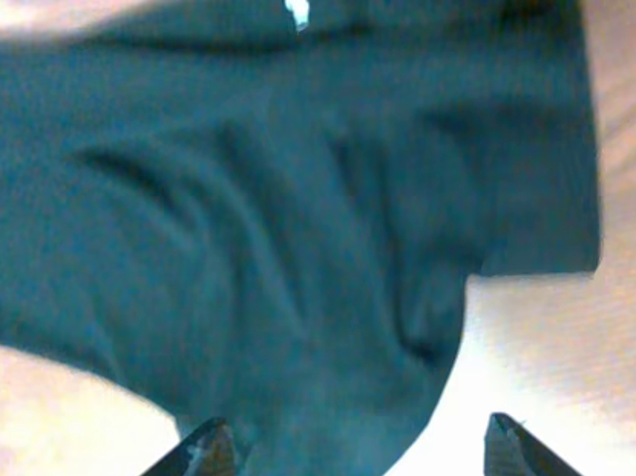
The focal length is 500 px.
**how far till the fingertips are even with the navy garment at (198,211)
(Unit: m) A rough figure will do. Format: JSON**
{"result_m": 0.27}

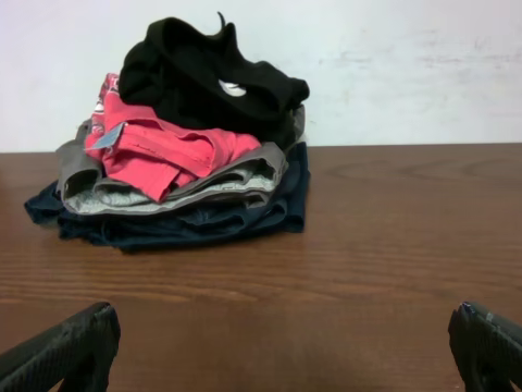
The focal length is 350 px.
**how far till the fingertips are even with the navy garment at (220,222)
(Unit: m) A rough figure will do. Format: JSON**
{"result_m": 0.23}

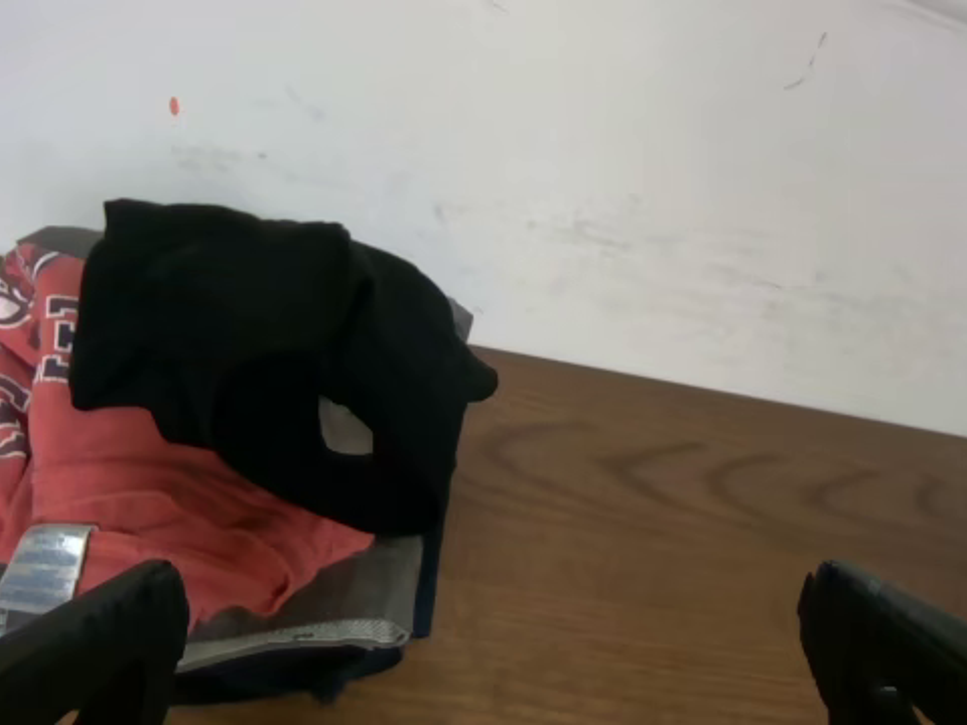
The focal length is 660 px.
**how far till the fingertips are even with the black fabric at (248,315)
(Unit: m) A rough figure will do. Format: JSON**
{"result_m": 0.18}

